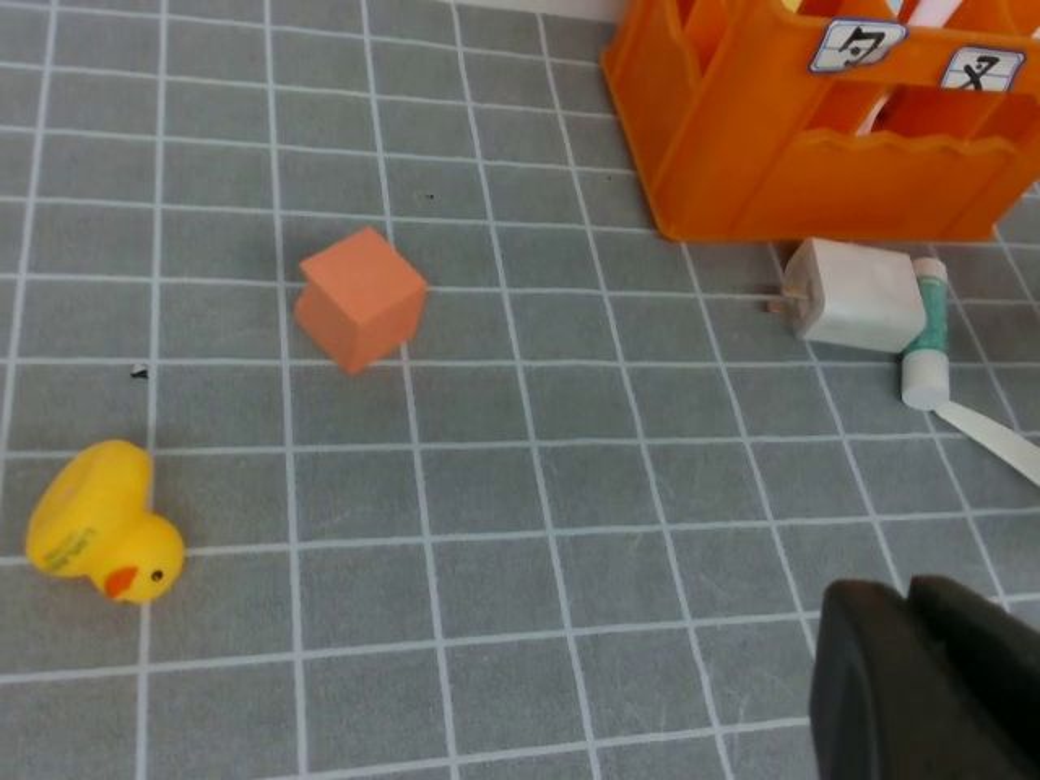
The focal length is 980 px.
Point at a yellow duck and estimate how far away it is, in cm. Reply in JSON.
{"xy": [95, 528], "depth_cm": 30.1}
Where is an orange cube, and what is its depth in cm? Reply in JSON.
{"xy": [359, 307], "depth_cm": 37.1}
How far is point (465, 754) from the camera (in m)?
0.331
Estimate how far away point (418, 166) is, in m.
0.469
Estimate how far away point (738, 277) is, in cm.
48.3
